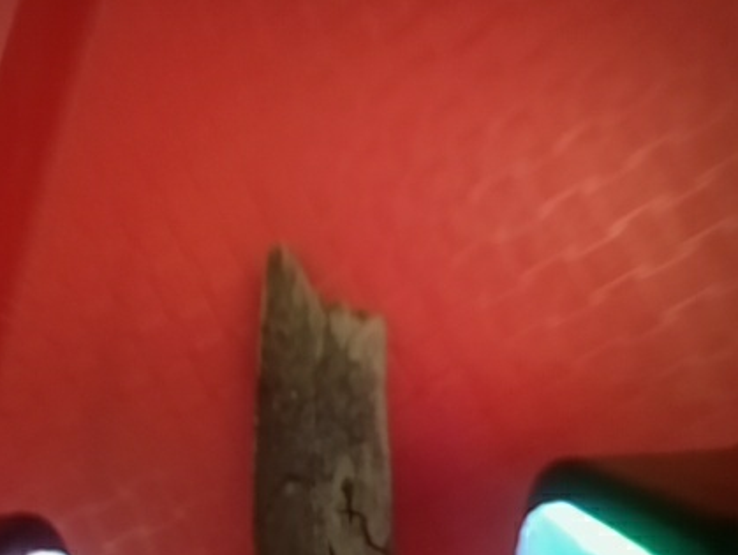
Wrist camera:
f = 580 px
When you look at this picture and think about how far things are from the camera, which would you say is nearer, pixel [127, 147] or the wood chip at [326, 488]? I'd say the wood chip at [326, 488].
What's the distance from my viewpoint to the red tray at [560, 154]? I'd estimate 10.8 cm.
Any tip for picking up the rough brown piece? Grip gently by its long sides.
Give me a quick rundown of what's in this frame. A blurry close-up of a rough, grey-brown piece that looks like wood or bark on a red textured surface, with dark gripper parts at the bottom corners.
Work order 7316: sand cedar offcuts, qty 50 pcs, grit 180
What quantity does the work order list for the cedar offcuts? It lists 50 pcs.
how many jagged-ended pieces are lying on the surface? There is one.
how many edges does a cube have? A cube has 12 edges.
